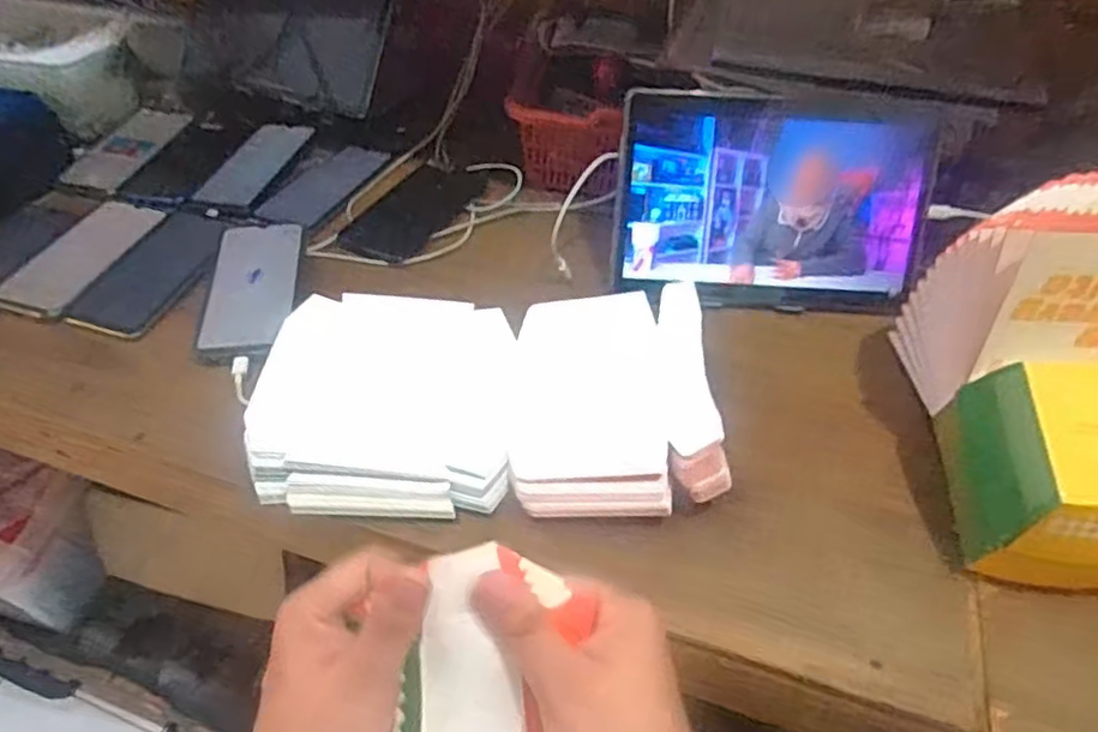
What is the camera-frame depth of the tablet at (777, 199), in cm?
63.2
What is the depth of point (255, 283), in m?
0.647
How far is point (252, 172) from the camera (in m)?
0.788
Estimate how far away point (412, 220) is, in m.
0.737
